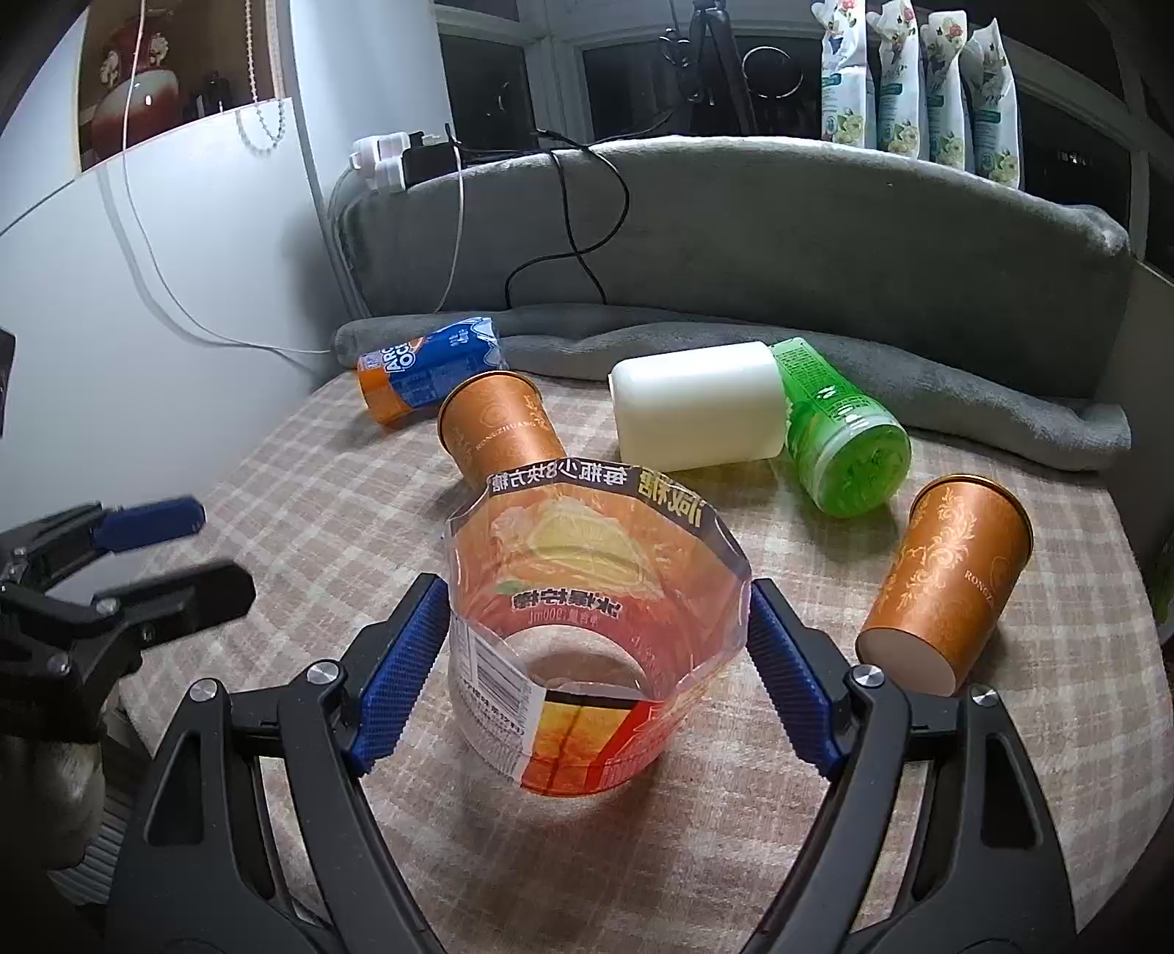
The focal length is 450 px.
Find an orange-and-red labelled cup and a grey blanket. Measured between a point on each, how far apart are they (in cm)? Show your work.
Orange-and-red labelled cup: pixel (495, 425), depth ≈ 23.8 cm
Grey blanket: pixel (527, 326), depth ≈ 39.6 cm
Gap in the image plane ≈ 10.6 cm
Depth gap = 39.6 − 23.8 = 15.8 cm
Straight-line distance = √(gap in the image plane² + depth gap²) = √(10.6² + 15.8²) = 19.0 cm
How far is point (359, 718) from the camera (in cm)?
6.2
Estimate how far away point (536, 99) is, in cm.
82.2
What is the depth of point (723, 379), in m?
0.23
